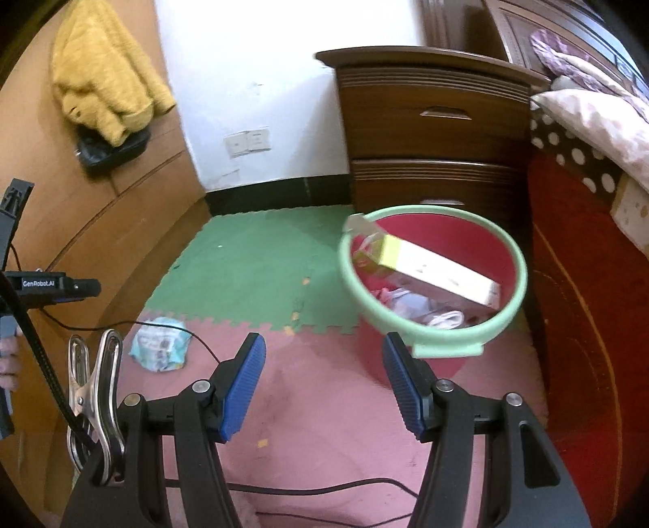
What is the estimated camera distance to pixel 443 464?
4.3cm

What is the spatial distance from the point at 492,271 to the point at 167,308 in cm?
82.4

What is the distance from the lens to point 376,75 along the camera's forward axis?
0.334m

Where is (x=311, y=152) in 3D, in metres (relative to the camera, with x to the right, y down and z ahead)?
(-0.052, -0.413, 0.815)

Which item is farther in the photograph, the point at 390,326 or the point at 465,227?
the point at 465,227

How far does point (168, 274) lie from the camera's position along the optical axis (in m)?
0.783

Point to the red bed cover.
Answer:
(588, 325)

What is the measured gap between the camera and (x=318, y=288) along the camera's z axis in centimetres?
63.1

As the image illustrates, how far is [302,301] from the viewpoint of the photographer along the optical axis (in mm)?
610

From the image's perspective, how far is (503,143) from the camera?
0.365 metres

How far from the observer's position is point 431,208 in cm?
37.3

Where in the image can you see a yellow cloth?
(106, 85)

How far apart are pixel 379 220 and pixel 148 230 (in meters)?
0.740

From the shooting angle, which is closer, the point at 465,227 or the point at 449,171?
the point at 465,227

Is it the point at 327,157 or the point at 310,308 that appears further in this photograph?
the point at 327,157

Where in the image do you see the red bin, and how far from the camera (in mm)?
(434, 284), 275 mm

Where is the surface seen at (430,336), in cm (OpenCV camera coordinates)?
(10.0, 6.4, 21.8)

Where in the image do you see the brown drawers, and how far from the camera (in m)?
(434,134), 0.393 m

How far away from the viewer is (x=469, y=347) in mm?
212

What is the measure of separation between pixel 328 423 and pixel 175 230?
2.752ft

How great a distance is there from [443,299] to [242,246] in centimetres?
69.8
